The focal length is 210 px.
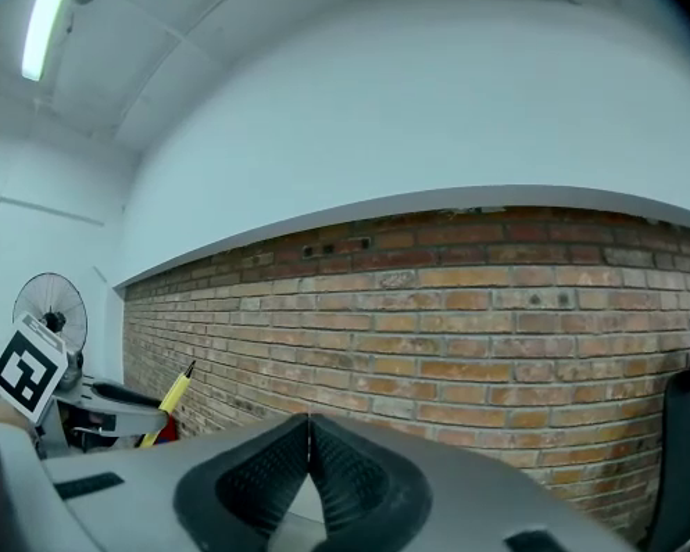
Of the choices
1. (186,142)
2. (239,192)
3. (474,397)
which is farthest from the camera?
(186,142)

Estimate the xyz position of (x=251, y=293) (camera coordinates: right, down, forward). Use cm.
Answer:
(-35.0, 6.1, 74.1)

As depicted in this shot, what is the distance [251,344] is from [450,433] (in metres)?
0.689

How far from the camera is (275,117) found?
68.9 cm

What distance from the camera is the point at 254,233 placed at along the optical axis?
64.2cm

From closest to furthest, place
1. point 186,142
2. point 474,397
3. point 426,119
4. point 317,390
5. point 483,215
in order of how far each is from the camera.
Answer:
point 474,397
point 426,119
point 483,215
point 317,390
point 186,142

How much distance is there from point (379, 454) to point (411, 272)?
20.71 inches

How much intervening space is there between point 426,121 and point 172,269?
4.598 ft

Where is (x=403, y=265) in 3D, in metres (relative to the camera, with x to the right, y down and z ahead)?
(0.157, -0.029, 0.566)

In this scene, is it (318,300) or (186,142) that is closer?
(318,300)

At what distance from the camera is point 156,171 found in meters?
1.205

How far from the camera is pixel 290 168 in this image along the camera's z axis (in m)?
0.595

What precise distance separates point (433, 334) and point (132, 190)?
110.88 inches

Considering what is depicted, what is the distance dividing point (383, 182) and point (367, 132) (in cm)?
17.5

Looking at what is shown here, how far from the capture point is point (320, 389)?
0.569 meters

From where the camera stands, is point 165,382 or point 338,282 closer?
point 338,282

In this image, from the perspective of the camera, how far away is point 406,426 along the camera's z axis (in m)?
0.464

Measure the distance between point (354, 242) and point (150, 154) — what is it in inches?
93.48

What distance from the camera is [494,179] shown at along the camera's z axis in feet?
1.286

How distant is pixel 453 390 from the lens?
0.451 m

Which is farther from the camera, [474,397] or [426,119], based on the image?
[426,119]

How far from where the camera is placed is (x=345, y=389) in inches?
21.42

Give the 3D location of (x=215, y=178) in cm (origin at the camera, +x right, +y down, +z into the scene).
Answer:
(-52.8, -43.2, 75.9)
